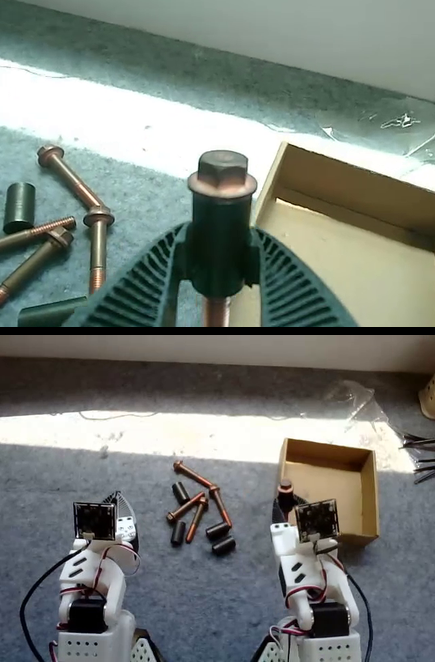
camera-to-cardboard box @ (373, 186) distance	27.8 cm
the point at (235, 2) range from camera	42.6 cm
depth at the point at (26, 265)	23.4 cm
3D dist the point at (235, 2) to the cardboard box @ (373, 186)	27.2 cm
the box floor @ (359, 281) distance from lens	25.7 cm
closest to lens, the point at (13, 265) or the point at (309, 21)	the point at (13, 265)
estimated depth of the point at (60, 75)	39.0 cm
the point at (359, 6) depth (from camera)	39.4 cm
